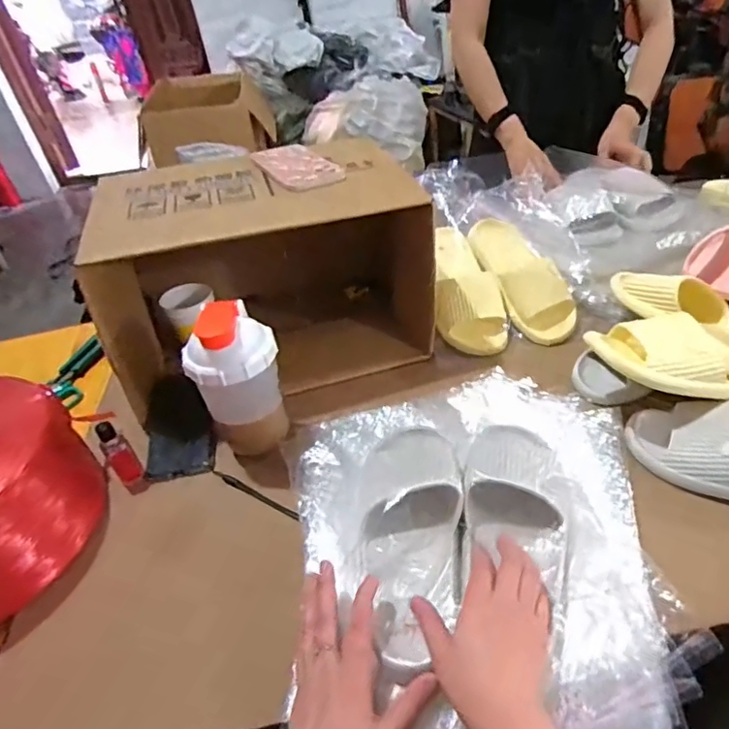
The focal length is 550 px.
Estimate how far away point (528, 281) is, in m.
0.850
